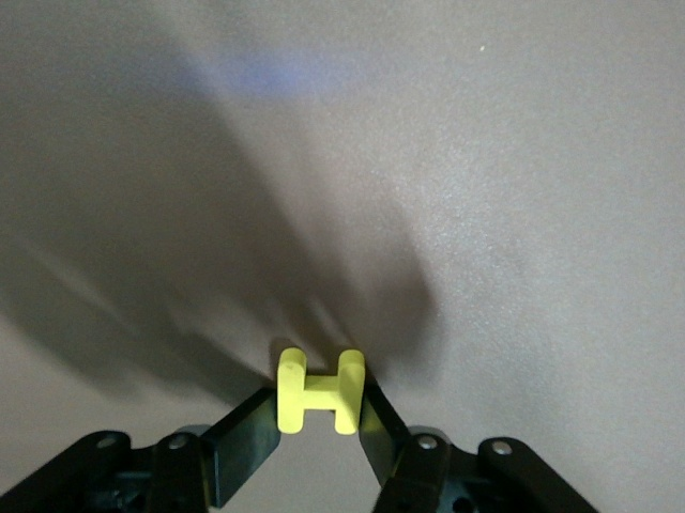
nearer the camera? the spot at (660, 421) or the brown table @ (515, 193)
The brown table @ (515, 193), it seems.
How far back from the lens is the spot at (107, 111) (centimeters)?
Estimated at 10.9 centimeters.
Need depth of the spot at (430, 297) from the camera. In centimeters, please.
13.4 centimeters.
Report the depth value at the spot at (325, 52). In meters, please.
That's 0.105 meters.
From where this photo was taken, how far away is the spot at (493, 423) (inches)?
Close to 6.2 inches.
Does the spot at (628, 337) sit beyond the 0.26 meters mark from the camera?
no
